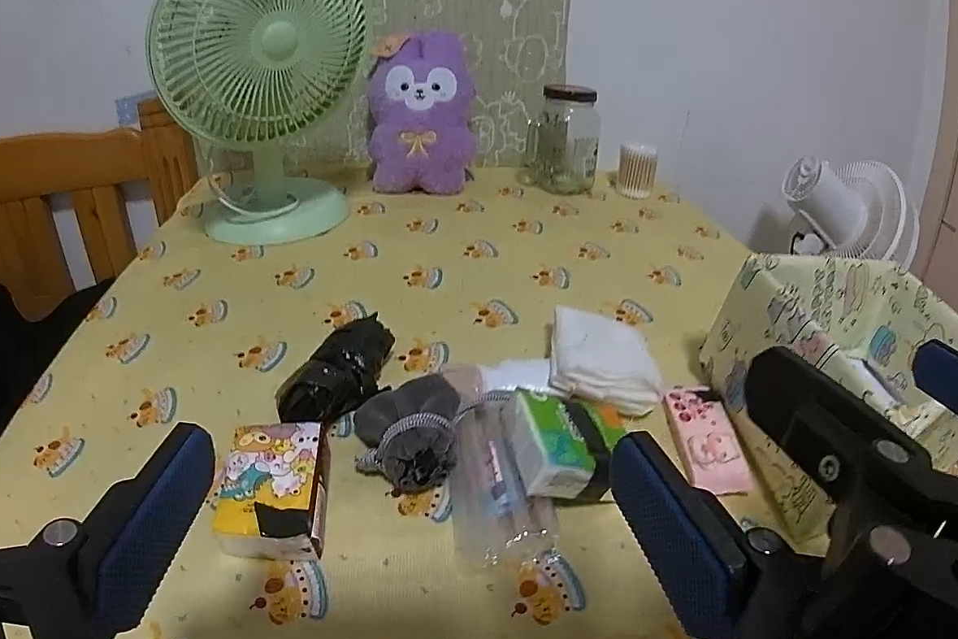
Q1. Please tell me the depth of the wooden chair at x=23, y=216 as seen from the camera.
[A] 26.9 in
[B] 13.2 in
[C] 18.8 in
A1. [A]

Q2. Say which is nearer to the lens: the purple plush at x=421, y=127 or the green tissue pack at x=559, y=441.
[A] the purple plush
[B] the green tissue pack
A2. [B]

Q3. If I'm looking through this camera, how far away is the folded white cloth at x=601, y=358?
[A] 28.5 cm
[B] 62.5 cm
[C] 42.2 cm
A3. [A]

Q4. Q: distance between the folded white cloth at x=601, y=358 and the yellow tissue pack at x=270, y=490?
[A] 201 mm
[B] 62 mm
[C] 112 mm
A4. [A]

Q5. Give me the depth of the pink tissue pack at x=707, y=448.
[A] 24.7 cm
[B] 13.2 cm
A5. [A]

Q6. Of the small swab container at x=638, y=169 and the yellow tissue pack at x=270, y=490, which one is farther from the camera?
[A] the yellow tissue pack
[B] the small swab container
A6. [B]

